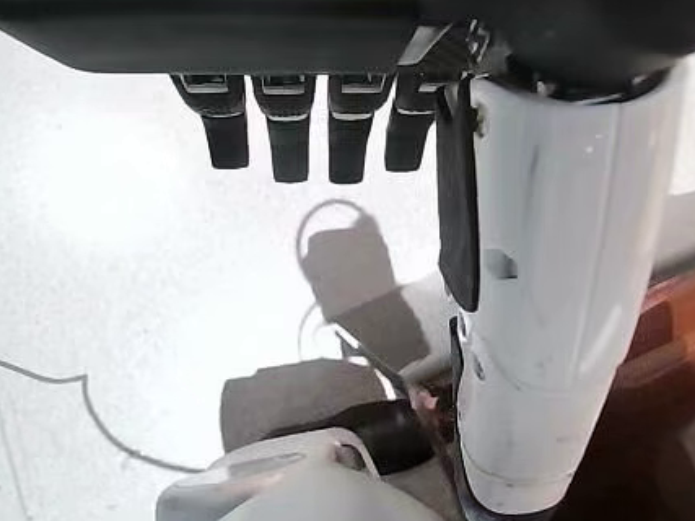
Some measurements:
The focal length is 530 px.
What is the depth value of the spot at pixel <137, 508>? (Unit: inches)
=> 21.0 in or so.
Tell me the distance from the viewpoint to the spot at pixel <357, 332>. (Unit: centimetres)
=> That's 56.9 cm.
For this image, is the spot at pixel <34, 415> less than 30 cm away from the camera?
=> no
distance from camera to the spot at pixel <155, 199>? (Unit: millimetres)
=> The depth is 590 mm.
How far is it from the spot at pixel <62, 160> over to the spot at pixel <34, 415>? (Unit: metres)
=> Best guess: 0.280 m.
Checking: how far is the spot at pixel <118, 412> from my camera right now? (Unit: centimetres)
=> About 55.0 cm.
